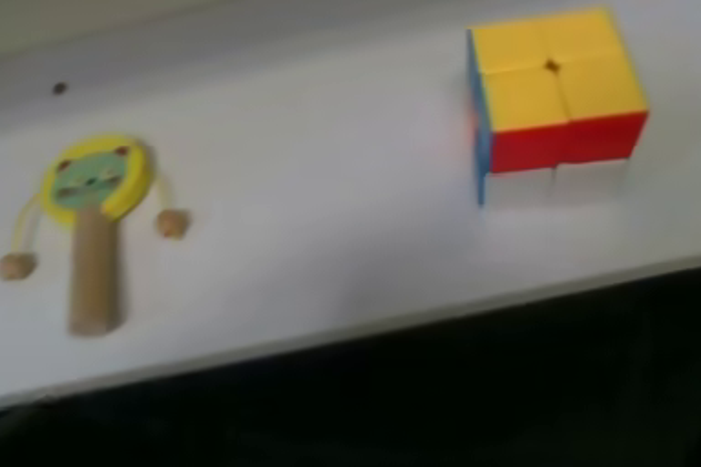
<question>Is the gripper's aim off the yellow-and-red cube seen at (x=561, y=103) by no more than 5 cm?</question>
<answer>No</answer>
<question>What's the forward offset of the yellow-and-red cube seen at (x=561, y=103) from the fingertips along the tool axis (cm)?</question>
<answer>13.1 cm</answer>
